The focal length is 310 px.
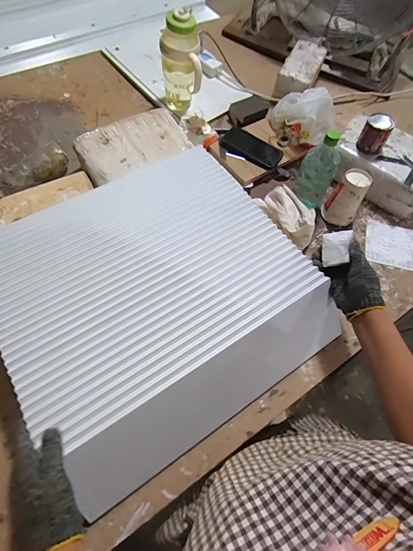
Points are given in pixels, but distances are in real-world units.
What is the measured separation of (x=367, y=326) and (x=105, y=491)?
49.0 centimetres

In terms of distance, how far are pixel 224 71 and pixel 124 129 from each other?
471 millimetres

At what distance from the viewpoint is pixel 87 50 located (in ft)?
3.467

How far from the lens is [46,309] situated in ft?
1.916

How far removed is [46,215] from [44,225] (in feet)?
0.091

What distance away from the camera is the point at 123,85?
1.003m

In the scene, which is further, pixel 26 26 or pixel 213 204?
pixel 26 26

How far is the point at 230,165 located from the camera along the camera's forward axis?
0.855 meters

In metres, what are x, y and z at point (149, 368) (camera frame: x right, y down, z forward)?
(-0.101, 0.165, 0.559)

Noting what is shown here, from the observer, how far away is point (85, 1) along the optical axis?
4.459ft

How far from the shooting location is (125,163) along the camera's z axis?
74.5cm

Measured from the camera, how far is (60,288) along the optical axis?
0.614 metres

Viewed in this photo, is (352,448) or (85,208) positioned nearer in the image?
(352,448)

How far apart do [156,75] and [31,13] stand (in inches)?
30.82

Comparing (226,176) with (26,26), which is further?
(26,26)

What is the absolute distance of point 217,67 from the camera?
3.382 feet

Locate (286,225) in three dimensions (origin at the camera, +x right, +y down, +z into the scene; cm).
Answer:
(18.3, -11.5, 71.8)

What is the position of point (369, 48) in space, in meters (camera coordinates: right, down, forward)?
(0.545, -0.755, 1.050)

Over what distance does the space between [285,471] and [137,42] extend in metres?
1.269

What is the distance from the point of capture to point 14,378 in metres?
0.495

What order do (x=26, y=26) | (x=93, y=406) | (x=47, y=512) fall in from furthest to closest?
(x=26, y=26)
(x=93, y=406)
(x=47, y=512)

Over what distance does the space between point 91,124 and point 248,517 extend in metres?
0.999

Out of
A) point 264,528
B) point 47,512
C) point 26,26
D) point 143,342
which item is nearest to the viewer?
point 264,528
